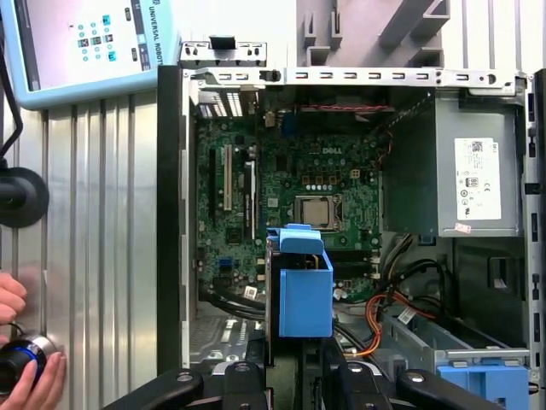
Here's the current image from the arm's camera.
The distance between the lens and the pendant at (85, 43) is 44.2 centimeters.
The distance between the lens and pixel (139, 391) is 9.6 centimeters.
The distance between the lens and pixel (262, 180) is 45.1 centimeters.
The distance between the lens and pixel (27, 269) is 45.8 centimeters.
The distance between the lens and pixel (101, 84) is 43.6 centimeters.
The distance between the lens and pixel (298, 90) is 31.2 centimeters.
